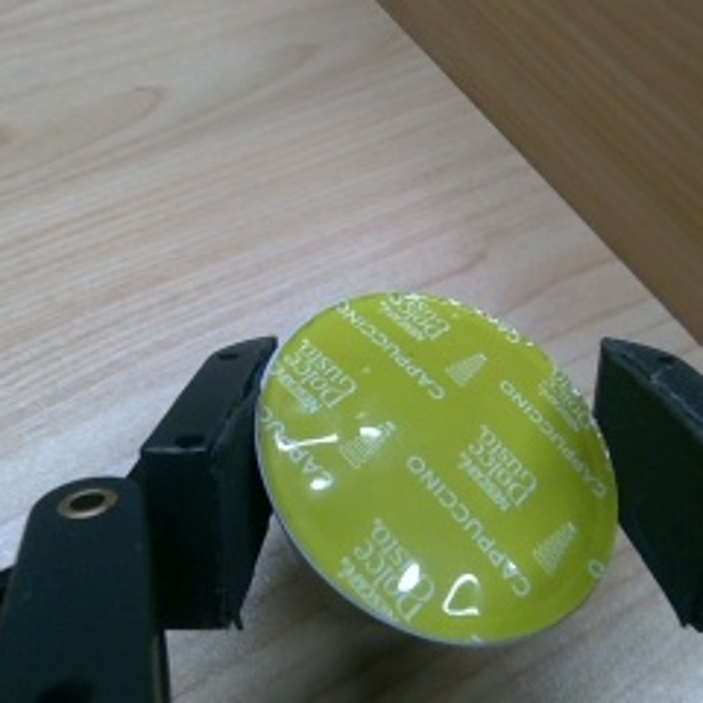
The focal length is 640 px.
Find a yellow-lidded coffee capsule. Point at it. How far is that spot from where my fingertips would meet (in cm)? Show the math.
Where the fingertips would meet: at (429, 394), depth ≈ 11.4 cm
Yellow-lidded coffee capsule: at (432, 455), depth ≈ 7.4 cm
Ahead = object depth - fingertip depth = 7.4 - 11.4 = -4.0 cm
Right of the fingertips ≈ -0.3 cm
Down from the fingertips ≈ 0.5 cm
Total distance = √(ahead² + right² + down²) = √((-4.0)² + (-0.3)² + 0.5²) = 4.0 cm
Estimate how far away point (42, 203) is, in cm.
15.7
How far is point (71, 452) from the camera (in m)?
0.125
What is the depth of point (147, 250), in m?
0.152
